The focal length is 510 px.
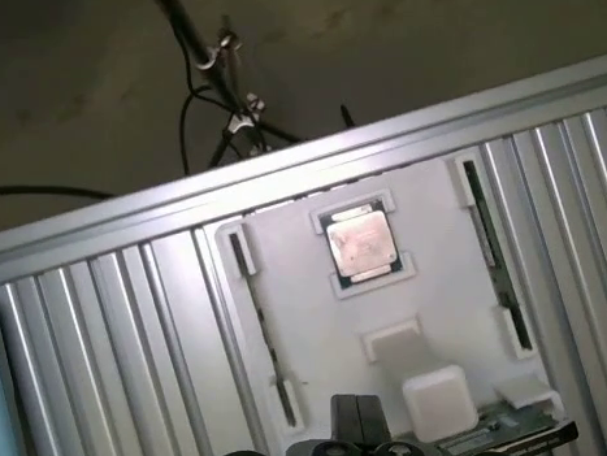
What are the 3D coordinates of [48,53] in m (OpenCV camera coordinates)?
(-0.632, -0.433, 1.272)

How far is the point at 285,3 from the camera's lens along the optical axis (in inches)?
49.92

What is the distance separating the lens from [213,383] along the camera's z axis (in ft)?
1.228

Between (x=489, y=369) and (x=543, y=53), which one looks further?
(x=543, y=53)

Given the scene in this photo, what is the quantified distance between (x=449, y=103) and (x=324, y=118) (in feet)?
2.921

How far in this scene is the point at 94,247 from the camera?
1.235 feet

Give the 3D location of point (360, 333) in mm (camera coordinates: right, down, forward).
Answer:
(41, 75, 365)

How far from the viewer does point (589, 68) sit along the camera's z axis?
375mm

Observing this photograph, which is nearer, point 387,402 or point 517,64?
point 387,402

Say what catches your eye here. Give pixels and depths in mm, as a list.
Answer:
- ram (515, 428): 301 mm
- matte white plastic holder tray (295, 239): 368 mm
- square silver processor chip (361, 244): 354 mm

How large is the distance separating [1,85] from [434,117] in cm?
125.9

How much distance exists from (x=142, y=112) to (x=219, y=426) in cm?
103.8

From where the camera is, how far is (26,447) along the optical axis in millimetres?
374

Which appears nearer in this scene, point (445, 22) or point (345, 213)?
point (345, 213)

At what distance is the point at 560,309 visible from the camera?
37.4cm

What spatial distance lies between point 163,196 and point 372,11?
3.490ft

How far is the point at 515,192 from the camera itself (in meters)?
0.375

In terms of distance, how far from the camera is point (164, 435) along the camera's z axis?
0.373m
